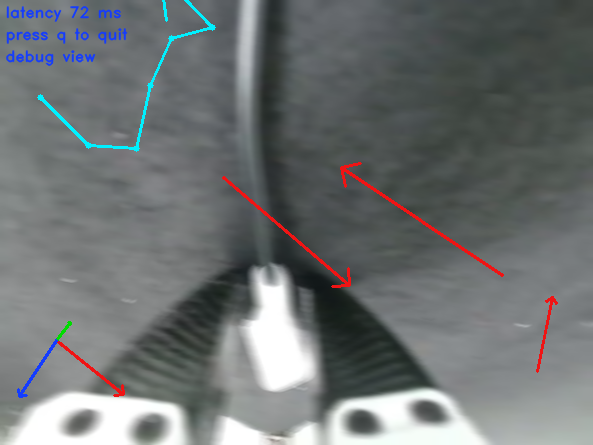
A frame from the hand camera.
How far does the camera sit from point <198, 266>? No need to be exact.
Roughly 12 cm.
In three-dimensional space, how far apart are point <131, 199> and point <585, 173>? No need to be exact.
Straight line: 10 cm.
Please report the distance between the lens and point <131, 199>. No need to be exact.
About 10 cm.
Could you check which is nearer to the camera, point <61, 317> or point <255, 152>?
Point <255, 152>, I think.
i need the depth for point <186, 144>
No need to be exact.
It's 8 cm away.
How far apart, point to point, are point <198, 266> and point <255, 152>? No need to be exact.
My estimate is 5 cm.
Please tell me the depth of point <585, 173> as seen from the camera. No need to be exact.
Looks like 8 cm.
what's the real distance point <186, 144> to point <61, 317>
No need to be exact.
~10 cm
